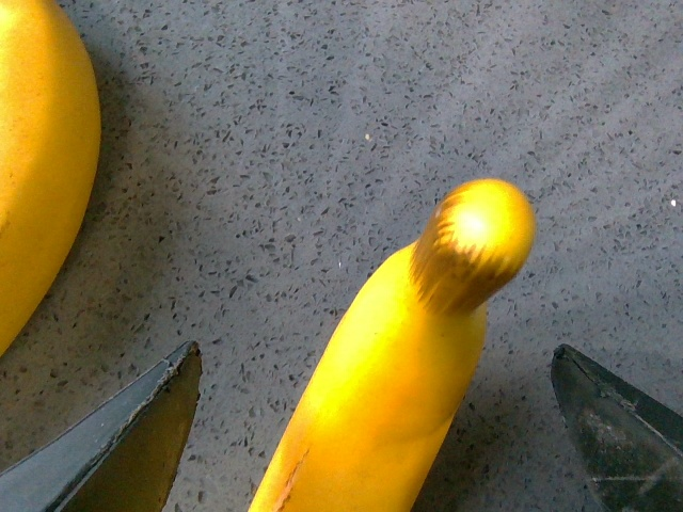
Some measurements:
Q1. I'd like the distance from the camera to point (112, 336).
A1. 136 mm.

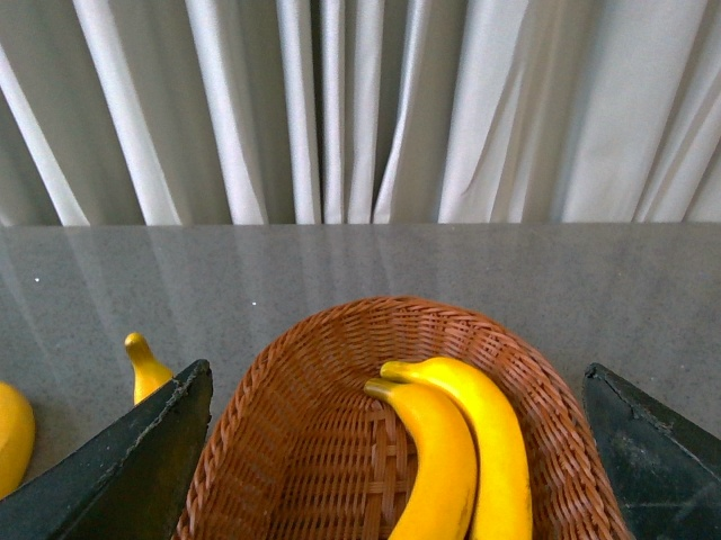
Q2. I'd like the distance from the camera to point (573, 146).
A2. 625 mm.

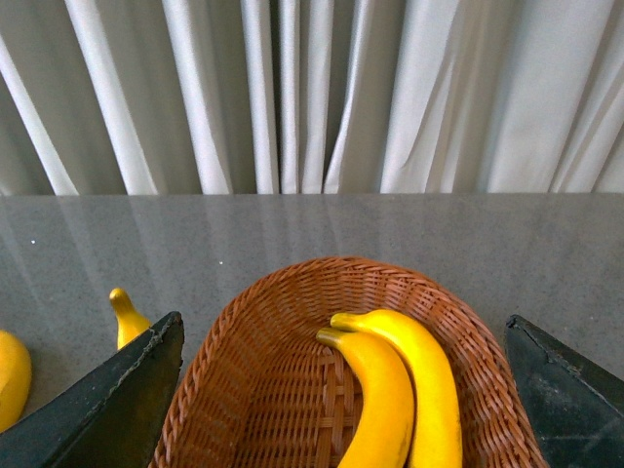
Q3. I'd like the distance from the camera to point (6, 183).
A3. 683 mm.

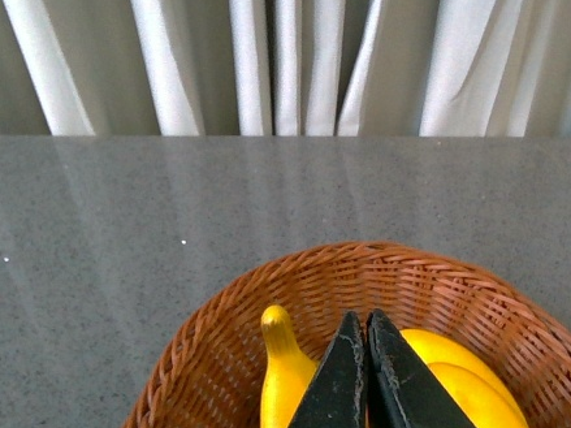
Q4. I'd like the distance from the camera to point (87, 390).
A4. 350 mm.

